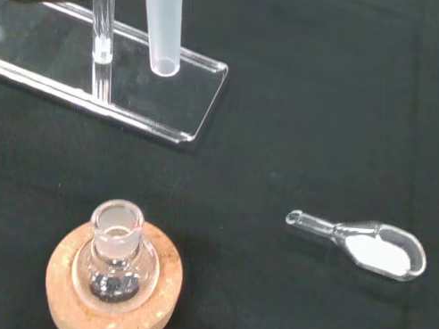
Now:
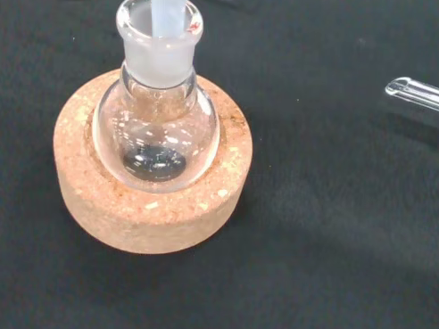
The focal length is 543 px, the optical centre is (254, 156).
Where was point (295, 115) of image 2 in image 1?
[220, 239]
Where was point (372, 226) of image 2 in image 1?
[269, 325]
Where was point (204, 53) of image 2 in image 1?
[156, 190]
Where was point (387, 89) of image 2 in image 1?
[287, 218]
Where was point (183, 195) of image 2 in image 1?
[132, 317]
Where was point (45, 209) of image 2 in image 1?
[39, 323]
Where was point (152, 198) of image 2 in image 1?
[111, 320]
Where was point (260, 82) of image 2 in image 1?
[196, 213]
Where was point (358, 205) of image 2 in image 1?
[260, 309]
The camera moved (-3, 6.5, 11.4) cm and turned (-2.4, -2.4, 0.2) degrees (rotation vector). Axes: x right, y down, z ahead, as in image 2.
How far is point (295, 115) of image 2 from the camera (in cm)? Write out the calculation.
In image 1: (220, 239)
Lens distortion: small
Corrected for the turn = (220, 239) rotated by (2.4, 2.4, -0.2) degrees = (243, 216)
Disparity in y = 216 - 115 = 101 px
Pixels from centre = 216 - 156 = 60 px
Depth = (focal length · move down - pixels from centre · move ahead) / disparity = (543 · 6.5 - 60 · 11.4) / 101 = (3529.5 - 684) / 101 = 2845.5 / 101 = 28.2 cm
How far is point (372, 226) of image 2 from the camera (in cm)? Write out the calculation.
In image 1: (269, 325)
Lens distortion: small
Corrected for the turn = (269, 325) rotated by (2.4, 2.4, -0.2) degrees = (292, 301)
Disparity in x = 292 - 372 = -80 px
Pixels from centre = 292 - 254 = 38 px
Depth = (focal length · move right - pixels from centre · move ahead) / disparity = (543 · (-3) - 38 · 11.4) / (-80) = (-1629 - 433.2) / (-80) = -2062.2 / (-80) = 25.8 cm
